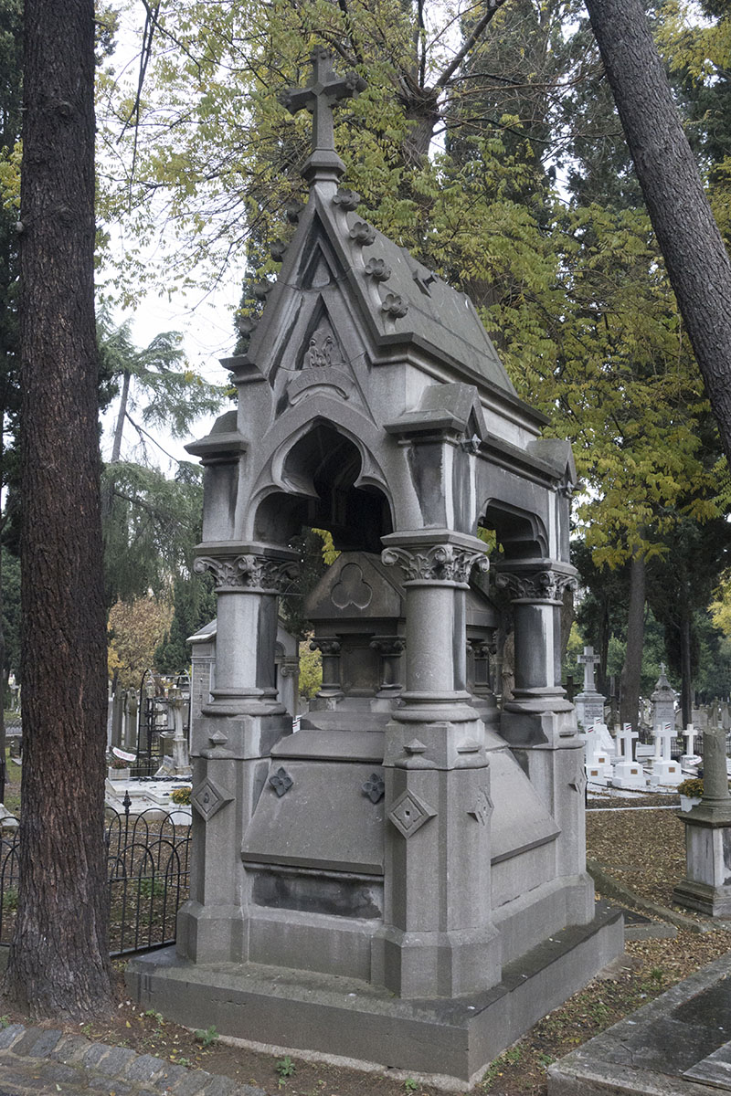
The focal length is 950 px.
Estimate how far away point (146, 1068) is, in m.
4.430
